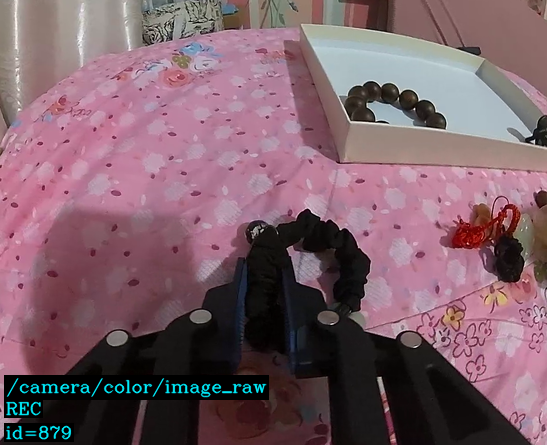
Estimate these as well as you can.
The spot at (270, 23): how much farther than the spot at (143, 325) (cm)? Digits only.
71.8
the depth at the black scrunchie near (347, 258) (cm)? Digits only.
12.2
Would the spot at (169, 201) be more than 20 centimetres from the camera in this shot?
nope
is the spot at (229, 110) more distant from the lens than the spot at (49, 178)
yep
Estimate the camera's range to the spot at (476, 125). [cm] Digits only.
21.4
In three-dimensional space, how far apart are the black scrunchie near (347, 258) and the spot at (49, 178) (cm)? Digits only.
20.4
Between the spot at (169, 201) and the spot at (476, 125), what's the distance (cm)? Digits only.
29.9
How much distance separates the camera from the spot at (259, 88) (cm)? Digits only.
23.1
